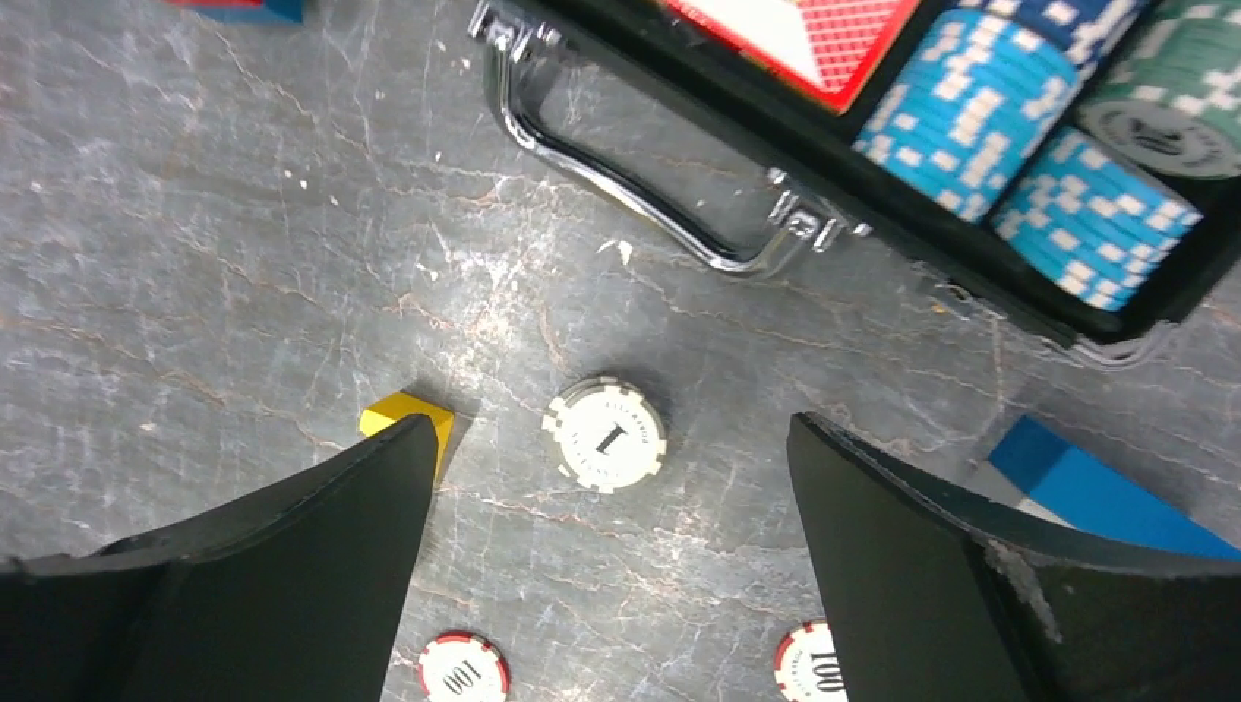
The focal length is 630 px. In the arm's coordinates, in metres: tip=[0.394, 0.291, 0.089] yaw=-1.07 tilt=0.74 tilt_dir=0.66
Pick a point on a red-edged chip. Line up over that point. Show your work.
Red-edged chip: at (463, 669)
Spot straight below the gripper: (647, 366)
Error right in the picture: about -0.076 m
Error up in the picture: about -0.131 m
Picture right, in the arm's axes = (cos(yaw), sin(yaw)) = (cos(-1.07), sin(-1.07)) = (0.480, -0.877)
Picture up, in the arm's axes = (-sin(yaw), cos(yaw)) = (0.877, 0.480)
Move = error right * picture right + error up * picture up = -0.076 * (0.480, -0.877) + (-0.131) * (0.877, 0.480) = (-0.151, 0.004) m
Target = tip + move = (0.394, 0.291) + (-0.151, 0.004) = (0.243, 0.295) m
Length of the move = sqrt((-0.151)^2 + 0.004^2) = 0.151 m
Lined up before the move (within 0.02 m)? 0.151 >= 0.02, so no
